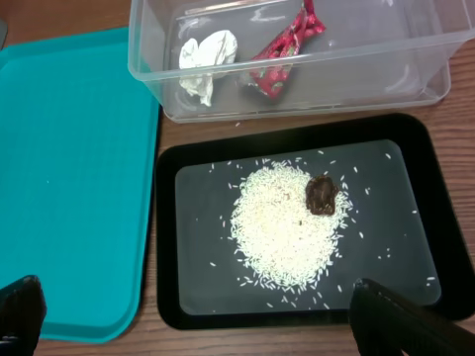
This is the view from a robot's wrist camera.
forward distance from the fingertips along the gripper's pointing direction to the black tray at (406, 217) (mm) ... 198
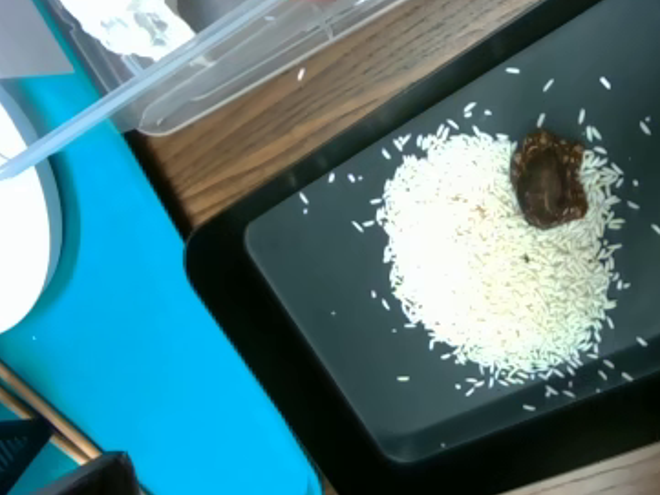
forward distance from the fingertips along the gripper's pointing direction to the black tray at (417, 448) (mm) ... 196
